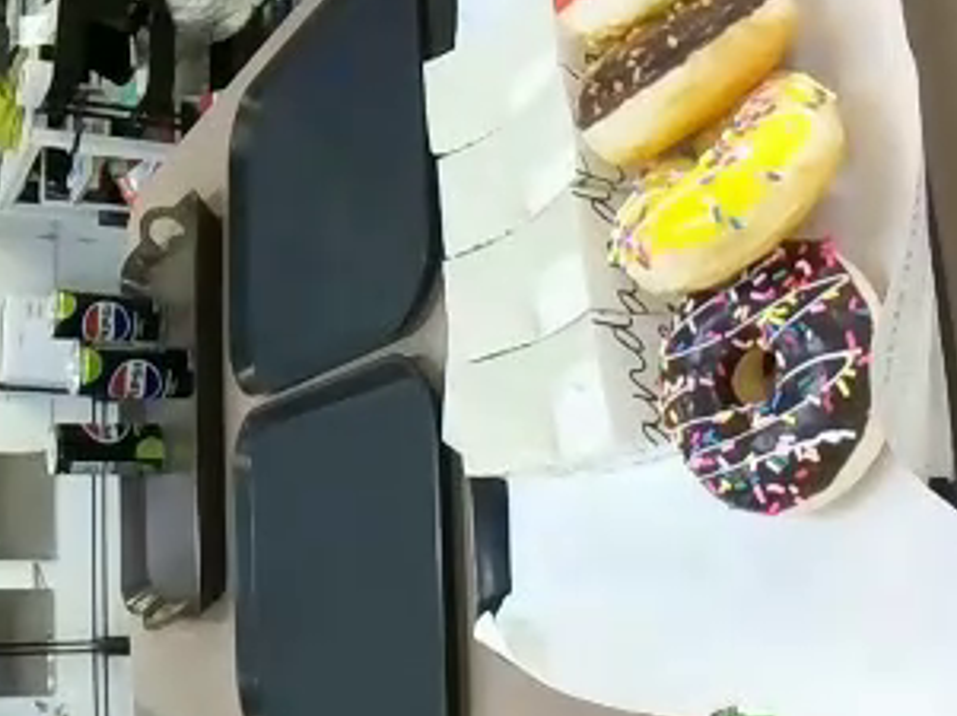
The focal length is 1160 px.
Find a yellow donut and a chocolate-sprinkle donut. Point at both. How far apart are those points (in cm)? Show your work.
Yellow donut: at (710, 214), depth ~ 34.3 cm
Chocolate-sprinkle donut: at (780, 450), depth ~ 34.0 cm
Offset across the image ~ 7.6 cm
Depth offset = 34.3 - 34.0 = 0.3 cm
Total distance = sqrt(offset across the image**2 + depth offset**2) = sqrt(7.6**2 + 0.3**2) = 7.6 cm
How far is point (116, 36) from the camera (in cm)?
301.4
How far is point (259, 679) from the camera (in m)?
0.80
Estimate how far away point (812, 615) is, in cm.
35.2
